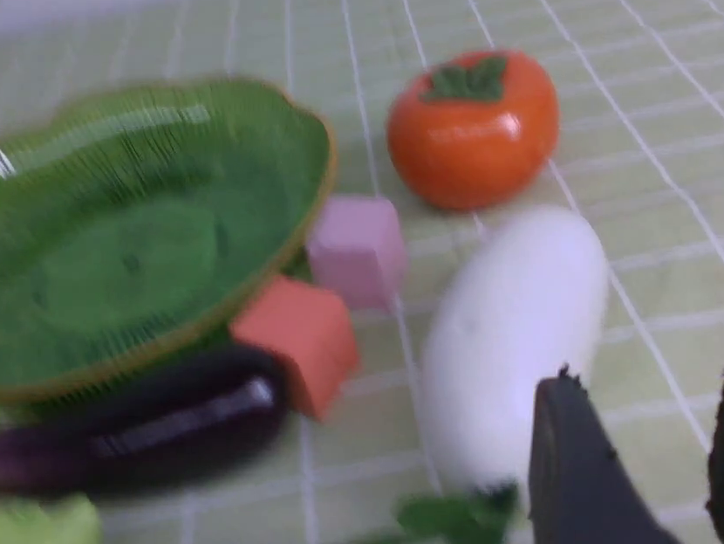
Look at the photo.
### Select the object that is smaller in real life: the pink cube at [356, 244] or the persimmon.
The pink cube.

### In the picture, would the persimmon be moved right or left to get to the pink cube at [356, 244]?
Left.

